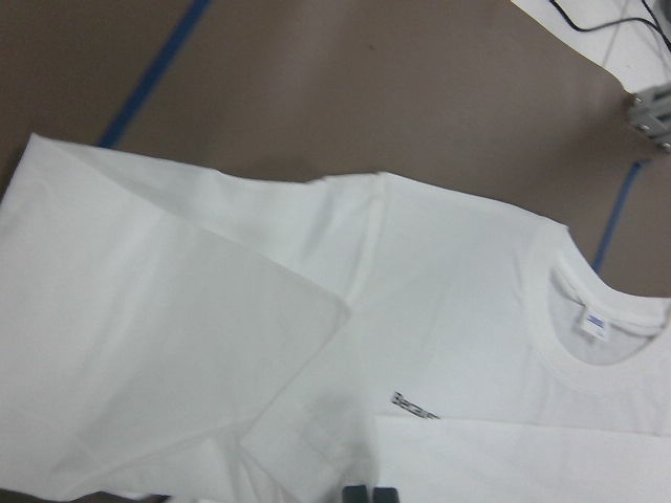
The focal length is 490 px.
Operator: Length of the straight line joining pixel x=203, y=37 and pixel x=203, y=262 (centimeters)?
Robot: 15.3
Operator: How far is it from pixel x=114, y=162 over to pixel x=356, y=217 (centimeters)?
Robot: 16.7
Operator: In three-dimensional space, how far apart are pixel x=436, y=319 and pixel x=94, y=463 (centimeters)?
Robot: 25.0
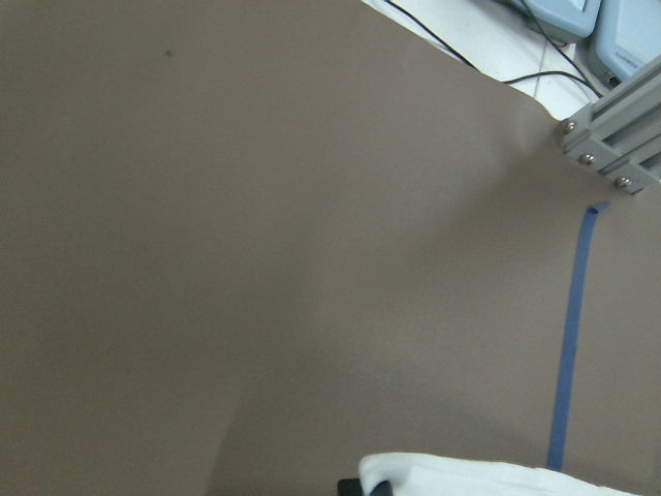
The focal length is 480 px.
Operator: Length of the straight line joining pixel x=273, y=36 and pixel x=382, y=150 (centimeters)?
Robot: 9.4
Operator: How far is it from pixel x=215, y=86 over to pixel x=25, y=53 (centimeters)?
Robot: 9.0
Operator: In three-dimensional space, how far apart are pixel x=646, y=243 and pixel x=170, y=149 (centimeters)?
Robot: 32.0
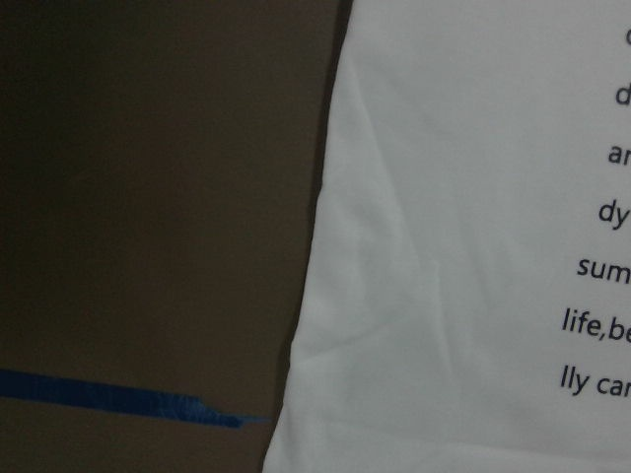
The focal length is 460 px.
Operator: Length of the straight line joining pixel x=391, y=82 and pixel x=40, y=314 (centimeters)?
Robot: 14.9
Operator: How far is it from pixel x=515, y=70 over to pixel x=591, y=441 (centimeters)?
Robot: 14.7
Operator: In three-dimensional space, how far apart are pixel x=8, y=223 and pixel x=361, y=351 (centimeters)?
Robot: 13.2
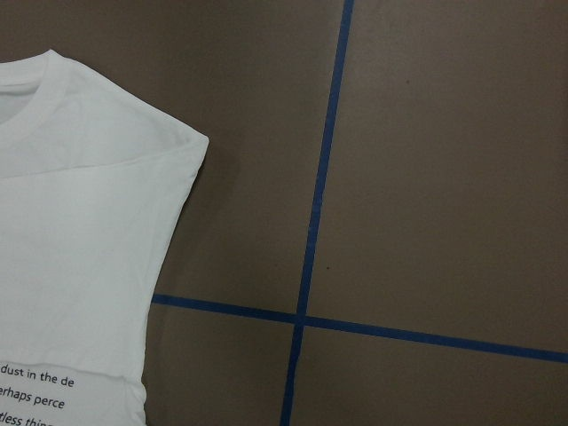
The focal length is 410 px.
Operator: Length of the straight line joining pixel x=383, y=126 and pixel x=477, y=19 (centimeters)?
Robot: 15.6
Operator: How far is it from pixel x=45, y=219 over to pixel x=470, y=210 (centimeters)?
Robot: 44.7
Operator: In three-dimensional space, how far apart are pixel x=295, y=118 and pixel x=468, y=53 (centimeters)?
Robot: 19.9
